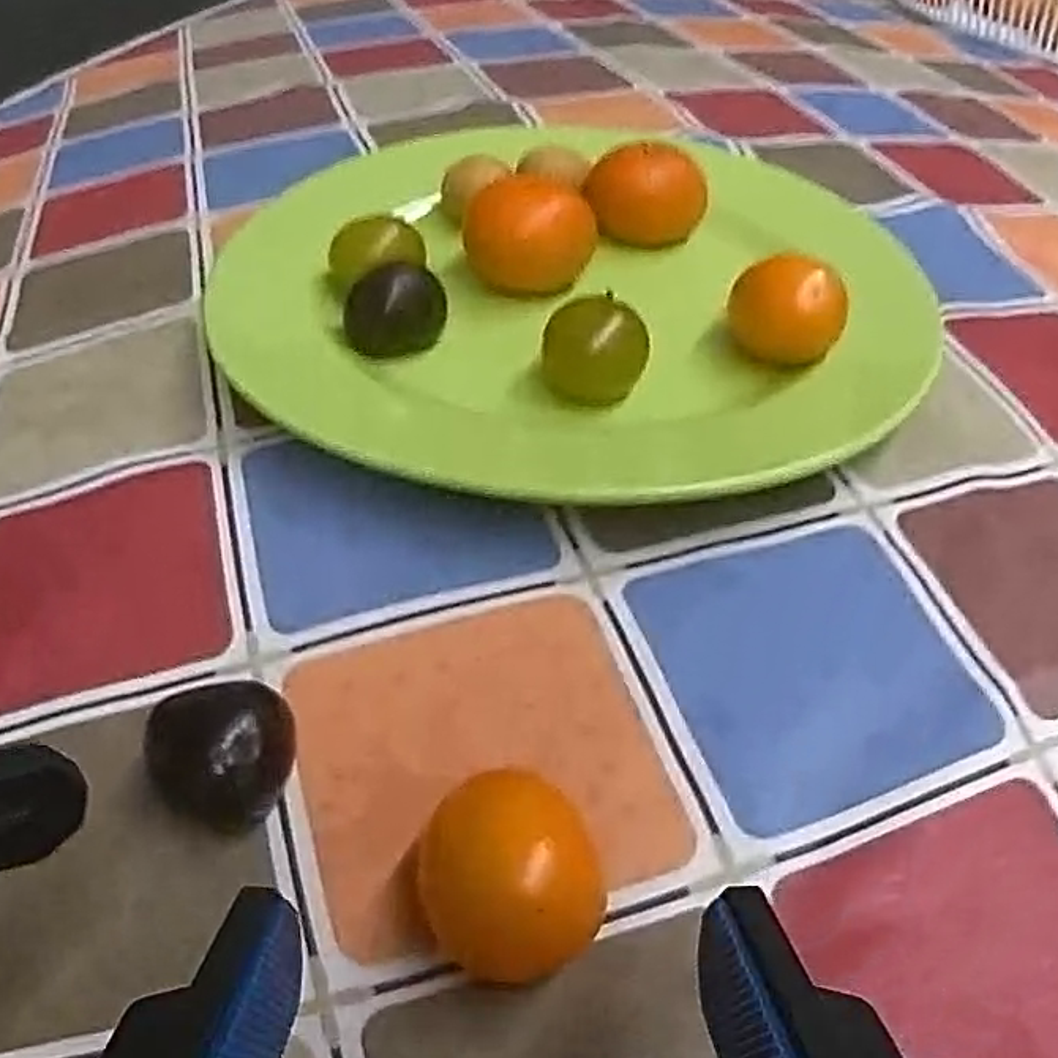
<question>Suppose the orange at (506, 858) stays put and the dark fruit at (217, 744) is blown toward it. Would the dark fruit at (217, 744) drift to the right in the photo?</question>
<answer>Yes.</answer>
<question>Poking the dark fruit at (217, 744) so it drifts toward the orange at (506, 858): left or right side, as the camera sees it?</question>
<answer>Left.</answer>
